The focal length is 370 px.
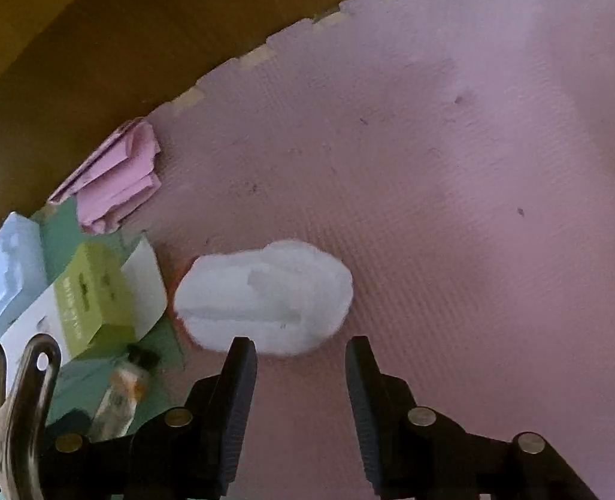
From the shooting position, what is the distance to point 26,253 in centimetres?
23.1

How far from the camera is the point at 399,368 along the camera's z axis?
16.1 cm

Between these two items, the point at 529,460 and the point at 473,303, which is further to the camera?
the point at 473,303

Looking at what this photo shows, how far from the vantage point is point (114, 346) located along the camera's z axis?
0.607 feet

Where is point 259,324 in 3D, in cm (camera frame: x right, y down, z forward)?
(-2.1, 3.2, 15.6)

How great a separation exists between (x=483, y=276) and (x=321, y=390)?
94 mm

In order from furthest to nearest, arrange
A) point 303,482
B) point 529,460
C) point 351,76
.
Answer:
point 351,76 > point 303,482 > point 529,460

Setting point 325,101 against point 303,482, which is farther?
point 325,101

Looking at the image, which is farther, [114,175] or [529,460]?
[114,175]

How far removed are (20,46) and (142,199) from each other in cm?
12.8

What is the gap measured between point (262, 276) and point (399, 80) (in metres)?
0.135

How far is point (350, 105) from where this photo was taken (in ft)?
0.641

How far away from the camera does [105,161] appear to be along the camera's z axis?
0.202m

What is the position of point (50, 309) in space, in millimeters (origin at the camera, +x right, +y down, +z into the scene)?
(-154, 35, 180)

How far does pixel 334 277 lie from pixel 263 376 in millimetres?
67

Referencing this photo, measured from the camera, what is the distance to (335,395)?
0.546 ft

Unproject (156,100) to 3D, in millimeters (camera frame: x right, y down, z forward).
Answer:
(-108, -107, 233)

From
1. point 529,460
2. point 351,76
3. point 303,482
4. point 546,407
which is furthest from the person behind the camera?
point 351,76

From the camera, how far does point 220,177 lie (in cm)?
21.0

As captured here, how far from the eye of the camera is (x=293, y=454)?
165 millimetres

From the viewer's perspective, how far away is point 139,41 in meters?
0.180

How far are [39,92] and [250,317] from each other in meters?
0.191

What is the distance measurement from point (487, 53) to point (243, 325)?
203 millimetres
